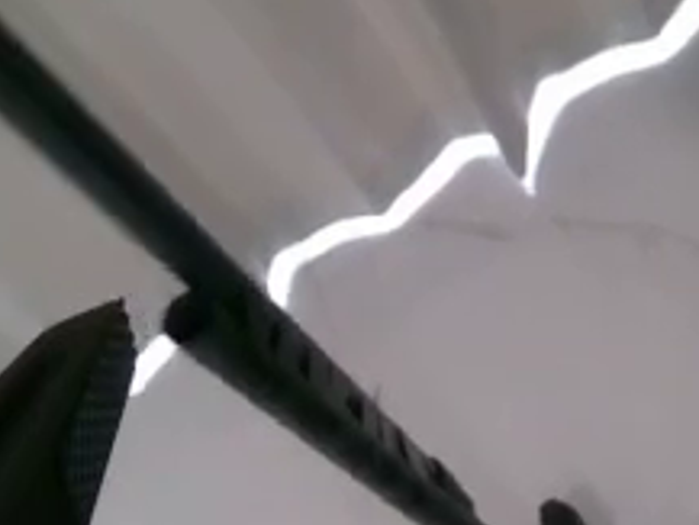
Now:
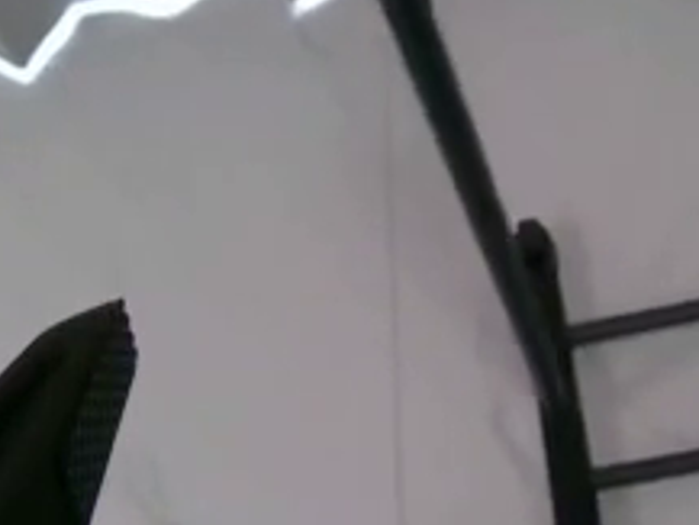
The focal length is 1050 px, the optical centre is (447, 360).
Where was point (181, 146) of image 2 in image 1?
[200, 515]
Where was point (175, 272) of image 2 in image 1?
out of view
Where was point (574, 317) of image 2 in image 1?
out of view
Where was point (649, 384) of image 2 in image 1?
out of view
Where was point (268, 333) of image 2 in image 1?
out of view
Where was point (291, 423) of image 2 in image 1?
out of view
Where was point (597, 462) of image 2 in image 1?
out of view
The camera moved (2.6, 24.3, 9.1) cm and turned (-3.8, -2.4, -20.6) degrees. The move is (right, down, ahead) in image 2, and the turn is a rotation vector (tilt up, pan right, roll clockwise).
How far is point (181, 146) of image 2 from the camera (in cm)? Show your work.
In image 1: (200, 515)
Lens distortion: small
Corrected for the turn = (200, 515) rotated by (3.8, 2.4, 20.6) degrees = (220, 357)
Parallax in y = 357 - 146 = 211 px
Pixels from centre = 357 - 360 = -3 px
Depth = (focal length × move down - pixels from centre × move ahead) / parallax = (1050 × 24.3 - (-3) × 9.1) / 211 = (25515 - (-27.3)) / 211 = 25542.3 / 211 = 121.1 cm
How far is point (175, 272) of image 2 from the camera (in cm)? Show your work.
In image 1: out of view, so can't triangulate
Depth ≈ 111.2 cm
